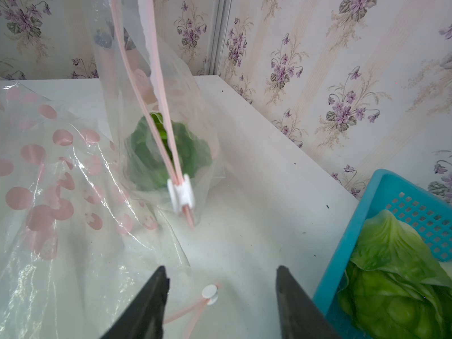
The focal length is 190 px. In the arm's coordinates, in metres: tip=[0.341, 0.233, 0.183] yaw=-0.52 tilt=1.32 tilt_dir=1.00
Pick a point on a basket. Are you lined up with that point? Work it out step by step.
Basket: at (433, 221)
Spot straight below the gripper: below the picture
Offset right in the picture ~ 0.389 m
Offset up in the picture ~ 0.152 m
Picture right, in the arm's axes = (cos(yaw), sin(yaw)) = (cos(-0.52), sin(-0.52)) = (0.868, -0.497)
Picture up, in the arm's axes = (-sin(yaw), cos(yaw)) = (0.497, 0.868)
Move = offset right * picture right + offset up * picture up = 0.389 * (0.868, -0.497) + 0.152 * (0.497, 0.868) = (0.413, -0.061) m
Goal = tip + move = (0.341, 0.233) + (0.413, -0.061) = (0.754, 0.172) m
Length of the move = sqrt(0.413**2 + (-0.061)**2) = 0.417 m
Lined up (within 0.02 m)? 0.417 >= 0.02, so no
